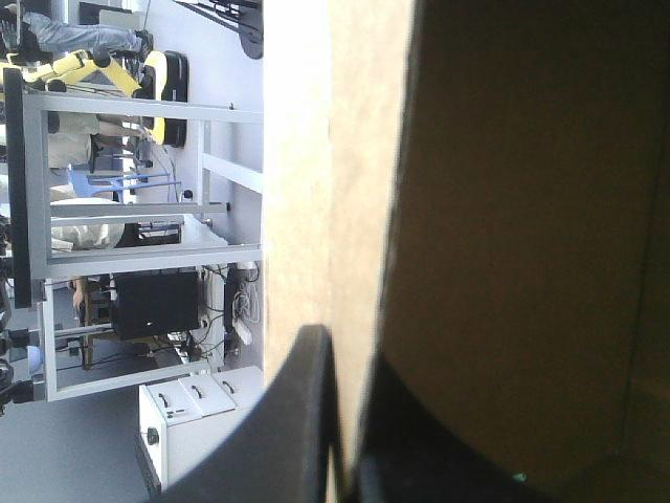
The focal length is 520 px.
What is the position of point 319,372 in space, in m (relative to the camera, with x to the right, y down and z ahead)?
(-0.002, 0.026, 0.093)

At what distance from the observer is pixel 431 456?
0.068 metres

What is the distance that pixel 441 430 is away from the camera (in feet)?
0.247

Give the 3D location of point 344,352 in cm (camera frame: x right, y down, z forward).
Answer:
(0.2, 2.2, 8.9)

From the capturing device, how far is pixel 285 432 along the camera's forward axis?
7.5cm

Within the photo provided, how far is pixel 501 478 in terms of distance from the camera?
0.062m

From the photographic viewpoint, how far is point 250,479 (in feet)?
0.208

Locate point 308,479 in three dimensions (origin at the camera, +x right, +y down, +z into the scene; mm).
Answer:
(-3, 31, 63)

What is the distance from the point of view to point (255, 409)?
8.3 centimetres

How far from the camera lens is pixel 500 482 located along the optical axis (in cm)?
6.1

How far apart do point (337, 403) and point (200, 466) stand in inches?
1.18

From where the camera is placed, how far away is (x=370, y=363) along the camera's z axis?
0.265 feet

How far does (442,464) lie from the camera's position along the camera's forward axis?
0.215 feet
